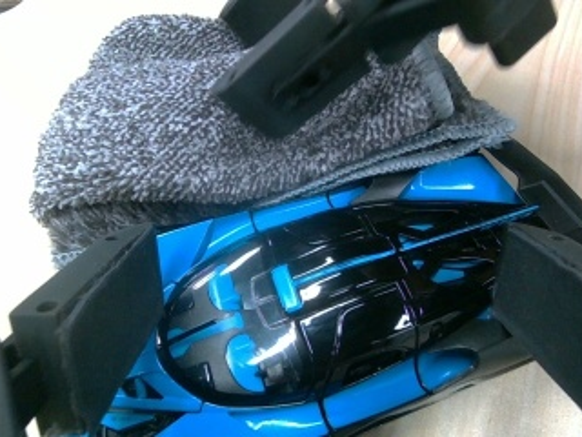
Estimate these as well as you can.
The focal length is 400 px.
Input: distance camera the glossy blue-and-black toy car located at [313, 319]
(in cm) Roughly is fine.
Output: 9 cm
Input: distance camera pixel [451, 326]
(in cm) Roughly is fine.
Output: 10 cm
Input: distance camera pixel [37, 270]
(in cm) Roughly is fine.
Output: 13 cm
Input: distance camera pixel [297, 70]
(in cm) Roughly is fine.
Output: 10 cm
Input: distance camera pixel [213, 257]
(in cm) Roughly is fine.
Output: 11 cm
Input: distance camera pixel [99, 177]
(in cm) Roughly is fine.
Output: 11 cm
